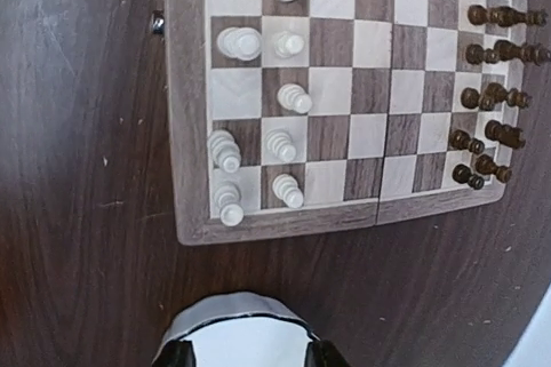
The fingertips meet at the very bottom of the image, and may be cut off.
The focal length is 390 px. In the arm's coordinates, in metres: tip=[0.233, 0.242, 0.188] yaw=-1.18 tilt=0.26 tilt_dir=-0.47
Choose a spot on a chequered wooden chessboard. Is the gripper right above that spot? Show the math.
Chequered wooden chessboard: at (383, 70)
Going straight down, the gripper lands at: (197, 184)
Offset right in the image ≈ 0.123 m
Offset up in the image ≈ 0.069 m
Image right, in the arm's axes = (cos(yaw), sin(yaw)) = (cos(-1.18), sin(-1.18)) = (0.381, -0.925)
Image up, in the arm's axes = (-sin(yaw), cos(yaw)) = (0.925, 0.381)
Move = offset right * image right + offset up * image up = 0.123 * (0.381, -0.925) + 0.069 * (0.925, 0.381) = (0.111, -0.087) m
Goal = tip + move = (0.233, 0.242) + (0.111, -0.087) = (0.344, 0.155) m
Distance to move = sqrt(0.111^2 + (-0.087)^2) = 0.141 m
Lined up (within 0.02 m)? 0.141 >= 0.02, so no
